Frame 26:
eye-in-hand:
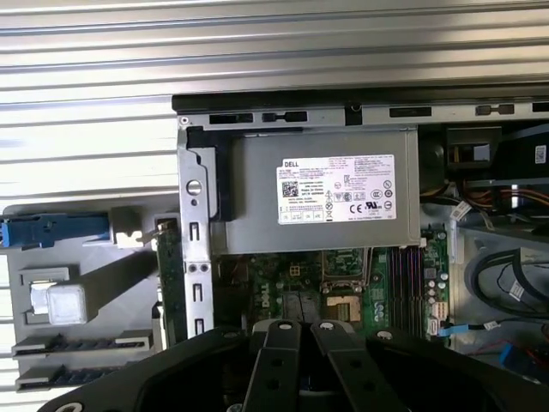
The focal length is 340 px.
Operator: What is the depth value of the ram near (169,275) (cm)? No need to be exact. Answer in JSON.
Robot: {"answer_cm": 31}
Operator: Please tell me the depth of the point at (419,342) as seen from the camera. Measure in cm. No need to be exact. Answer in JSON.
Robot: {"answer_cm": 11}
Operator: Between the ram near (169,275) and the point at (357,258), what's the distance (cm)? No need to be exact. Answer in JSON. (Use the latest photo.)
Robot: {"answer_cm": 20}
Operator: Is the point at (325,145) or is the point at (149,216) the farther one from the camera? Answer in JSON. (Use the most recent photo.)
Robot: {"answer": "point at (149,216)"}
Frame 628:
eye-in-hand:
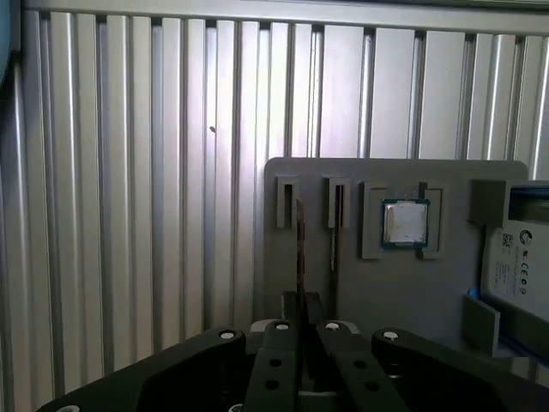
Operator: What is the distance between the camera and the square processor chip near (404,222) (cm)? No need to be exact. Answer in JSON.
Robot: {"answer_cm": 25}
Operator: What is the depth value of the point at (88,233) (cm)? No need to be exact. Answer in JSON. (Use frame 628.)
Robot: {"answer_cm": 26}
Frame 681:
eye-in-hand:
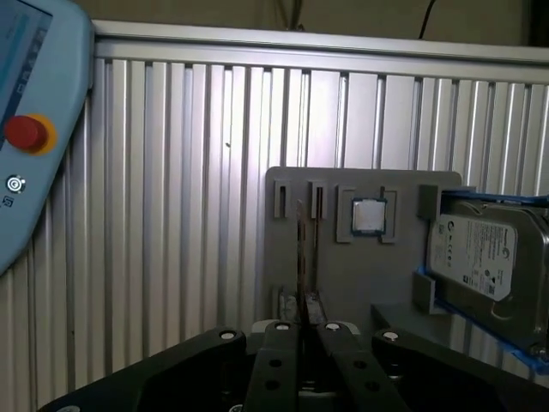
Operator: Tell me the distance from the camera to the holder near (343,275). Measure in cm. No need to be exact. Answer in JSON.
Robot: {"answer_cm": 36}
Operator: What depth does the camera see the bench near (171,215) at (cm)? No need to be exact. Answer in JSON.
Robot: {"answer_cm": 35}
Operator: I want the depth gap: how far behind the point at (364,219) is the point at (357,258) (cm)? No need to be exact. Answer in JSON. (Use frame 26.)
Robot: {"answer_cm": 15}
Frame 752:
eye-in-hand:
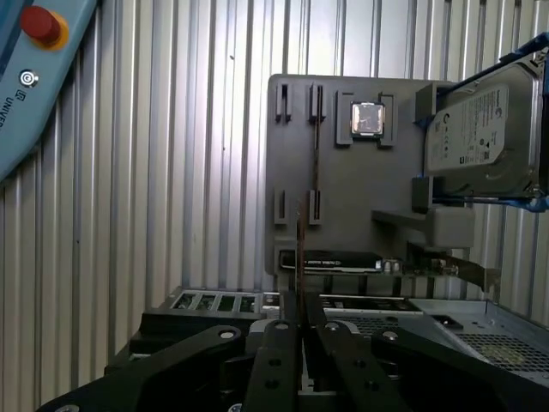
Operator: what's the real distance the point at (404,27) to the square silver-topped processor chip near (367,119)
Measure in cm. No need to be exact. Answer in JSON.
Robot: {"answer_cm": 12}
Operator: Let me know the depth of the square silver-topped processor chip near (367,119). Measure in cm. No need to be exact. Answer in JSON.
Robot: {"answer_cm": 35}
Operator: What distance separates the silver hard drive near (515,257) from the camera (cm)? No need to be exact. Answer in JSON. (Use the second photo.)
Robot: {"answer_cm": 23}
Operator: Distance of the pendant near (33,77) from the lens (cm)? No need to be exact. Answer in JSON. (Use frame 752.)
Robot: {"answer_cm": 32}
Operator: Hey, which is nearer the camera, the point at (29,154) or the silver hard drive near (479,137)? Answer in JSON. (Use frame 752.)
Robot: {"answer": "silver hard drive near (479,137)"}
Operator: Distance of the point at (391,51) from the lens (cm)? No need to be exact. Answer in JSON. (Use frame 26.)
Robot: {"answer_cm": 37}
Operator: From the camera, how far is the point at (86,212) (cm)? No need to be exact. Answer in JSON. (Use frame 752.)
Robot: {"answer_cm": 36}
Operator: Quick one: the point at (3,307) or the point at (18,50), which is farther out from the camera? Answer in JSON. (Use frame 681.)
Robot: {"answer": "point at (3,307)"}
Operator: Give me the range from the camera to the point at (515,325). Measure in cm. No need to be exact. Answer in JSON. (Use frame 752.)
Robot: {"answer_cm": 33}
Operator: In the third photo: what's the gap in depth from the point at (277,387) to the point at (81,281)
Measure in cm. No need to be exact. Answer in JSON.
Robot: {"answer_cm": 27}
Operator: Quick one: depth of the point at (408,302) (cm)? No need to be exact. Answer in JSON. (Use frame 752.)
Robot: {"answer_cm": 36}
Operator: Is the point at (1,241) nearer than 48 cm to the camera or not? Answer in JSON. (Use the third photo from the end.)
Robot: {"answer": true}
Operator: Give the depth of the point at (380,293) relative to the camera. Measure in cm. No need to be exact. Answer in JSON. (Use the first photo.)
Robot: {"answer_cm": 37}
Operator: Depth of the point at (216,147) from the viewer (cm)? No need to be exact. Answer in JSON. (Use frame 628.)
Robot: {"answer_cm": 26}
